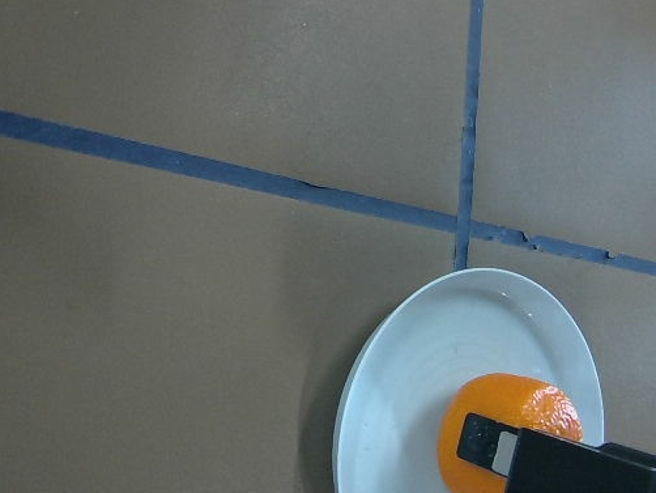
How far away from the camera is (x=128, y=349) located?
0.26 metres

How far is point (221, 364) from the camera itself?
274 millimetres

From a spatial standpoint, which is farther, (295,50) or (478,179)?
(478,179)

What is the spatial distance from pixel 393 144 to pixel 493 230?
3.28 inches

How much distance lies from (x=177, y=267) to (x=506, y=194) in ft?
0.67

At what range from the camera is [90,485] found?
244mm

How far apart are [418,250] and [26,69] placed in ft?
0.67

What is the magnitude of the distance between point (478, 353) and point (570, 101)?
7.15 inches

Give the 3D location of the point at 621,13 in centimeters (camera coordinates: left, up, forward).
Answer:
(-20.9, 16.5, 43.5)

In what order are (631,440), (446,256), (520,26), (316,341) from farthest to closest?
(631,440), (520,26), (446,256), (316,341)

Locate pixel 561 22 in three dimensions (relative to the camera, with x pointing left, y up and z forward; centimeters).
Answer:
(-15.3, 14.7, 40.2)

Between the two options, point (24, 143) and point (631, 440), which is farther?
point (631, 440)

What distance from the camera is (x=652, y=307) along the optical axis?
430 millimetres

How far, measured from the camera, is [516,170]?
37.3 centimetres

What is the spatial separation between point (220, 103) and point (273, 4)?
60 millimetres

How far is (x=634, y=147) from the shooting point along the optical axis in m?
0.43

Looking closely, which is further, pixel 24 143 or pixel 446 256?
pixel 446 256

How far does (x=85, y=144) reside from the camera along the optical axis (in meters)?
0.25

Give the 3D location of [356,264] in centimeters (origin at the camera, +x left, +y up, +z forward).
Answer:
(-1.4, -0.9, 31.3)

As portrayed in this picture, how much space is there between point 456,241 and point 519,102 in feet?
0.34

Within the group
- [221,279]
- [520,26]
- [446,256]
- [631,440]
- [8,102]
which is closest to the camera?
[8,102]

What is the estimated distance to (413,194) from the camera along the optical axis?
334 millimetres

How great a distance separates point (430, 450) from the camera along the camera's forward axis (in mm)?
324
